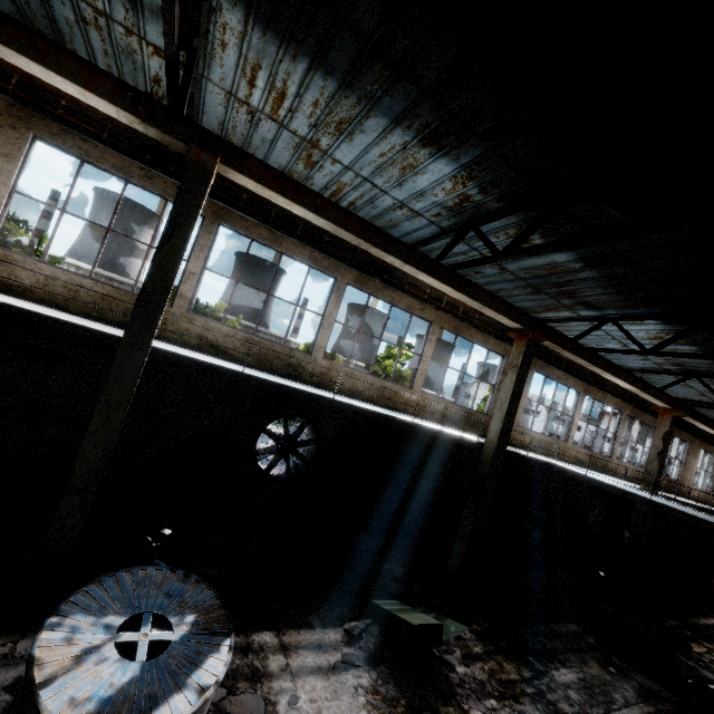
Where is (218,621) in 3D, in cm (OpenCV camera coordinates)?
(-183, 349, 470)

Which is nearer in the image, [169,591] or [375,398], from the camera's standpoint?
[169,591]

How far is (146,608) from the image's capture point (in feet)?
14.8

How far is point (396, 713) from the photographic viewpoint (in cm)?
547

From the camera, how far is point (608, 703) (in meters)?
7.29

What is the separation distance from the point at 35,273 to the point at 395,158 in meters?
8.56

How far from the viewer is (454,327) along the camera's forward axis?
44.9 ft

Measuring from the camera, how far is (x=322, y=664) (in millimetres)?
5938

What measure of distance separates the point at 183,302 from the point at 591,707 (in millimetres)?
12670

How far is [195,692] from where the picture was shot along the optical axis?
3.85m

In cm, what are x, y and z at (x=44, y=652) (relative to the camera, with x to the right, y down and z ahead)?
(-320, 302, 366)

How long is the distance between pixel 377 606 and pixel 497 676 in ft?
8.75

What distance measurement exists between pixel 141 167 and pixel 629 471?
2611cm

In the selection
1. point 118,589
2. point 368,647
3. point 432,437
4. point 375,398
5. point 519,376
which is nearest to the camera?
point 118,589

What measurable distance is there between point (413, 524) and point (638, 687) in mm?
7009

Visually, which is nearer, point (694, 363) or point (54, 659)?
point (54, 659)

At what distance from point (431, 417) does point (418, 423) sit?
11.4ft

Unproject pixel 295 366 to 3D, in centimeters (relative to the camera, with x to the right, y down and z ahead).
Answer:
(-191, 29, 1101)

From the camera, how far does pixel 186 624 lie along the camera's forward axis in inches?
177

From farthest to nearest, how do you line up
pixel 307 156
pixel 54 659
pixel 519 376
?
pixel 519 376 → pixel 307 156 → pixel 54 659

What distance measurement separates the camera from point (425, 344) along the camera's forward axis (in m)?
13.2

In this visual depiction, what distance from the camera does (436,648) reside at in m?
7.22
